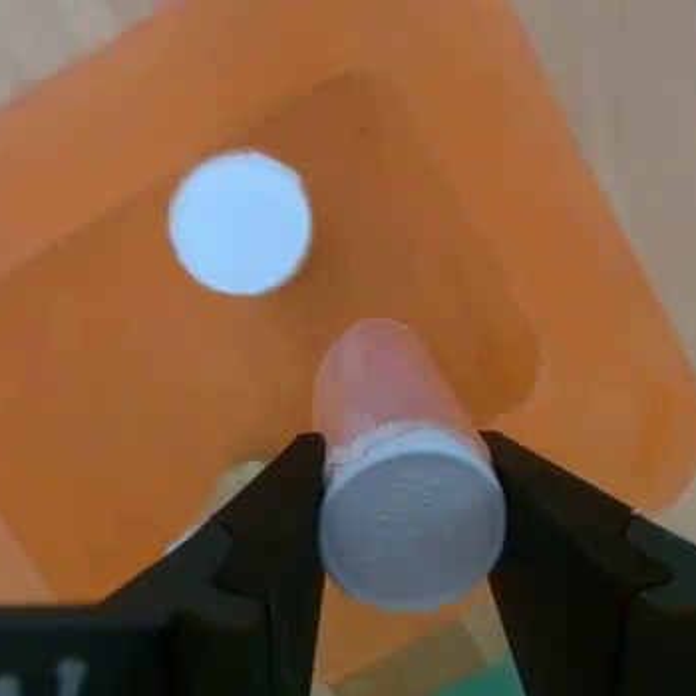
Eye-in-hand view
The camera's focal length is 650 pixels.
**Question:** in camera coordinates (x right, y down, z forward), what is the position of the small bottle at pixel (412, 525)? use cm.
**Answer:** (0.9, 2.2, 8.6)

